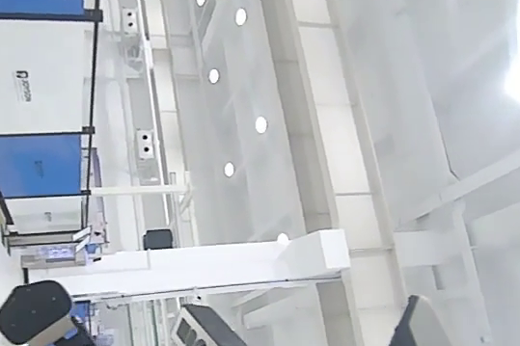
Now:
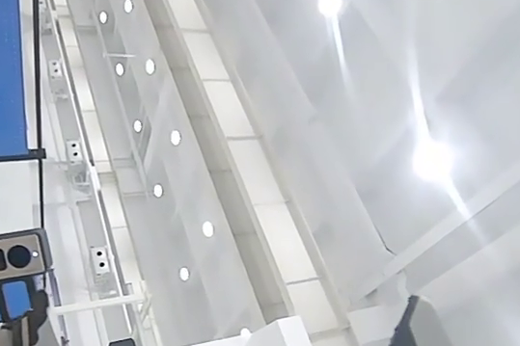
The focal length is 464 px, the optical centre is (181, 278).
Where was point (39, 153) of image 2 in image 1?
[95, 15]
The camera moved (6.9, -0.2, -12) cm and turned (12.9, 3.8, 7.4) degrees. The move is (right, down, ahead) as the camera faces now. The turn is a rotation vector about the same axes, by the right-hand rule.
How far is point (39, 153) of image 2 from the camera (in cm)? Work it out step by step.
Match in image 1: (95, 15)
Lens distortion: too large to triangulate
Depth by eye ≈ 339.6 cm
